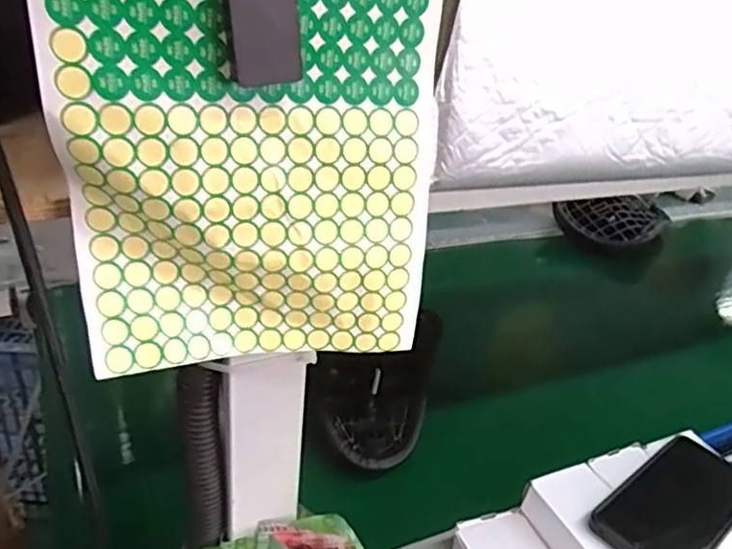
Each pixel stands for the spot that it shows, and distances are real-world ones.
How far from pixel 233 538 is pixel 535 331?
2.710 feet

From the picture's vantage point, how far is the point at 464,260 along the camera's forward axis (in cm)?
107.1

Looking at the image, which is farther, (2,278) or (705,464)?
(2,278)

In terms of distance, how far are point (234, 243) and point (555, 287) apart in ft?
2.899

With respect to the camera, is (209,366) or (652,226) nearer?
(209,366)

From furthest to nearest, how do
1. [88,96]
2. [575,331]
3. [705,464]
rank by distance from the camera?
[575,331]
[705,464]
[88,96]

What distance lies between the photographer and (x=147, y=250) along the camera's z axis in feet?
0.871

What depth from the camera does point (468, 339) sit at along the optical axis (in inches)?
43.05

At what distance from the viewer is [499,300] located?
105.5 cm

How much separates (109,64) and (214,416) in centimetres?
17.8

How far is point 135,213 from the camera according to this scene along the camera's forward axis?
0.251 m

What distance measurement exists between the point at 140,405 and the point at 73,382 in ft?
0.337

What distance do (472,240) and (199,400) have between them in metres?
0.882

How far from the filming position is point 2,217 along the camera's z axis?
253 millimetres

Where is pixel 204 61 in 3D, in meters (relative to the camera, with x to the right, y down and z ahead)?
(-0.058, -0.076, 0.235)

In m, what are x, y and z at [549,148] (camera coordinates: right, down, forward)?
(0.099, -0.067, 0.345)

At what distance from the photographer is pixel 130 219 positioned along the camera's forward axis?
0.255m

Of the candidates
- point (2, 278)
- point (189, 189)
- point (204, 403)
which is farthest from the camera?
point (2, 278)

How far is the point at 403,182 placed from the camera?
280mm

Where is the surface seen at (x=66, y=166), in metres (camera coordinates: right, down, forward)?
(-0.108, -0.039, 0.236)

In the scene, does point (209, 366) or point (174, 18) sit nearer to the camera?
point (174, 18)

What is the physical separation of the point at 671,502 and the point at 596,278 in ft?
1.875

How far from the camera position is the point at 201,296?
0.281 meters
